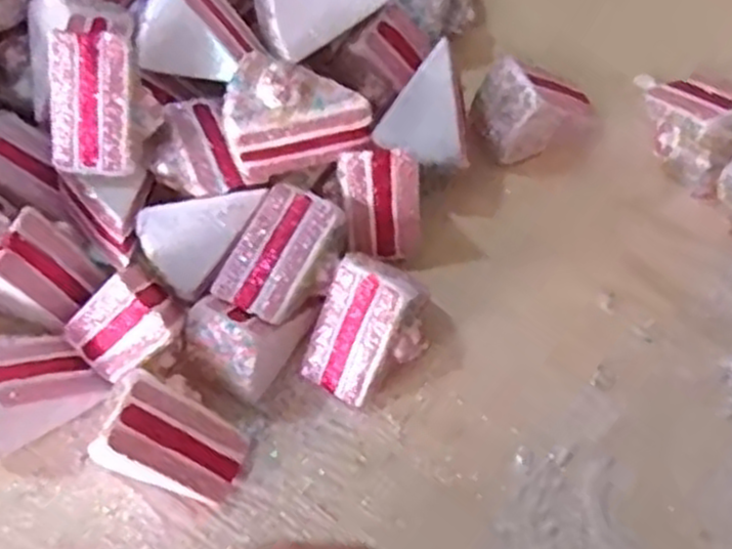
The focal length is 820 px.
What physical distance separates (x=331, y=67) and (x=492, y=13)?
7.10 inches

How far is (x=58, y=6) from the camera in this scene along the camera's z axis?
587 millimetres

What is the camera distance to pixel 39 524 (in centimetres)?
53.0

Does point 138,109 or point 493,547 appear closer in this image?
point 493,547

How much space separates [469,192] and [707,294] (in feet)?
0.601

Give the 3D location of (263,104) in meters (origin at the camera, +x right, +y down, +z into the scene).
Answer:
(-0.065, -0.108, 0.521)

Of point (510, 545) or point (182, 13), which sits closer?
point (510, 545)

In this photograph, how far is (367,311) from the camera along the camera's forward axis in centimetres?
52.3

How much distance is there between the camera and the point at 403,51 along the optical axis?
0.635 metres

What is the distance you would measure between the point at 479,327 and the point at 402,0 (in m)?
0.277

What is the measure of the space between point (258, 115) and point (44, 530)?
0.300 meters

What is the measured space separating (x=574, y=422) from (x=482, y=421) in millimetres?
60

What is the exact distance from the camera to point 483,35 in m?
0.694

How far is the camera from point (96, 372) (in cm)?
55.7

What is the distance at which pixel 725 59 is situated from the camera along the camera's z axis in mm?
714

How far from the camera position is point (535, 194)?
0.626 m

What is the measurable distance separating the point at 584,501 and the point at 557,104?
282mm

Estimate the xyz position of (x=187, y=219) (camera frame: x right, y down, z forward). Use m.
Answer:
(-0.120, -0.037, 0.551)

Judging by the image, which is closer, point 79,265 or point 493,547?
point 493,547

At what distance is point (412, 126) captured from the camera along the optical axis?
58.6cm

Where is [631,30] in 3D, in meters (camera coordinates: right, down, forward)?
(0.237, -0.219, 0.737)
